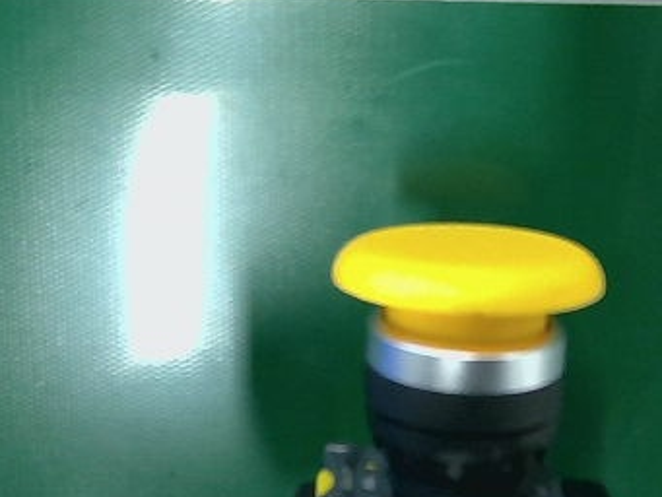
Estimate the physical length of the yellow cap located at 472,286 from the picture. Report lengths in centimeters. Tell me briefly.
Lengthwise, the yellow cap located at 472,286 comes in at around 4.3cm.
